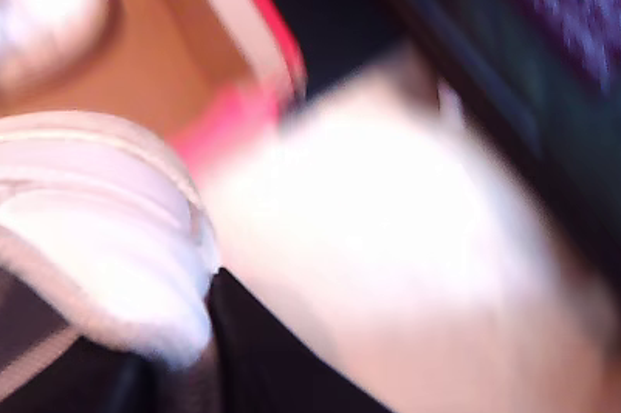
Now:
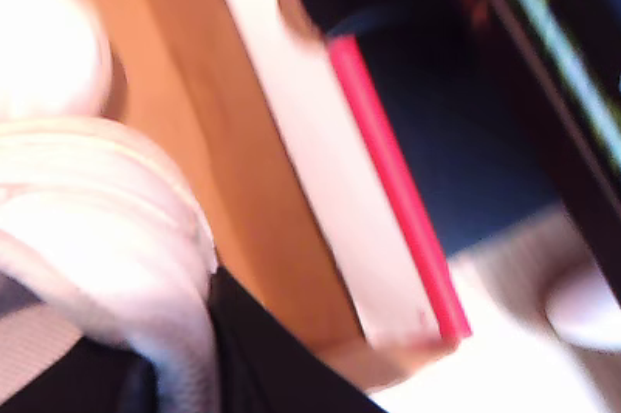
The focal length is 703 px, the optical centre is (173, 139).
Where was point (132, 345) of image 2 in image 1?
moved
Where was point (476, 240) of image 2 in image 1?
[373, 69]
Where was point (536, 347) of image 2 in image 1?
[426, 134]
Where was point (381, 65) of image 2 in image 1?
out of view
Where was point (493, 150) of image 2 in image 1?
[381, 9]
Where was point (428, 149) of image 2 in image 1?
[332, 14]
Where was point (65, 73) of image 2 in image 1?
out of view
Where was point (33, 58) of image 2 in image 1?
out of view
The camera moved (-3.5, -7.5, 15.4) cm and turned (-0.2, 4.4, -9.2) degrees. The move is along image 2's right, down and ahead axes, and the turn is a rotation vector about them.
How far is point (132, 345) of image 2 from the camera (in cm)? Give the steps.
In image 1: it moved, so can't triangulate
Estimated depth ~ 9.6 cm
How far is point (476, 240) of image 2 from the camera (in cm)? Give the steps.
In image 1: (373, 69)
Lens distortion: small
With the camera's turn undone = (373, 69) rotated by (0.2, -4.4, 9.2) degrees = (325, 96)
Shift in x = 325 - 476 = -151 px
Pixels from centre = 325 - 173 = 152 px
Depth = (focal length * move right - pixels from centre * move ahead) / shift = (703 * (-3.5) - 152 * 15.4) / (-151) = (-2460.5 - 2340.8) / (-151) = -4801.3 / (-151) = 31.8 cm
